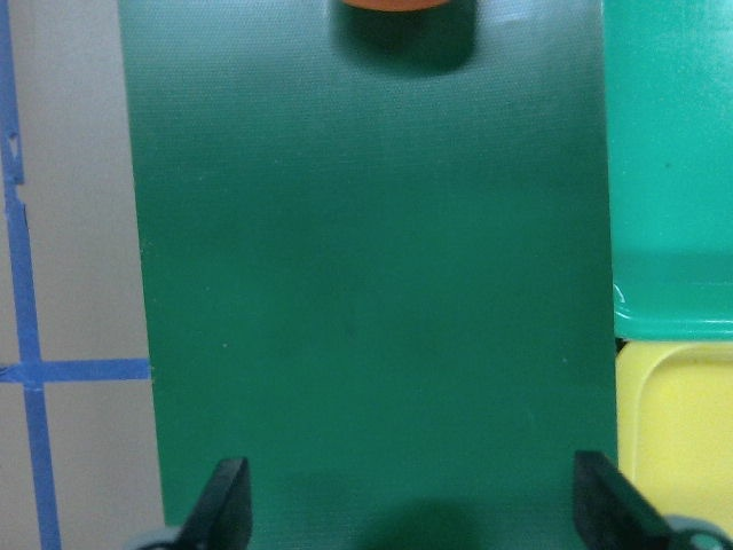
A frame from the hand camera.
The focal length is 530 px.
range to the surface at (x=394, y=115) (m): 0.17
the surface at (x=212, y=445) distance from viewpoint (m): 0.17
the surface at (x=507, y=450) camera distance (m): 0.17
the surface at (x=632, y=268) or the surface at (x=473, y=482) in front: surface at (x=473, y=482)
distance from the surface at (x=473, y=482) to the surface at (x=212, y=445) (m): 0.09
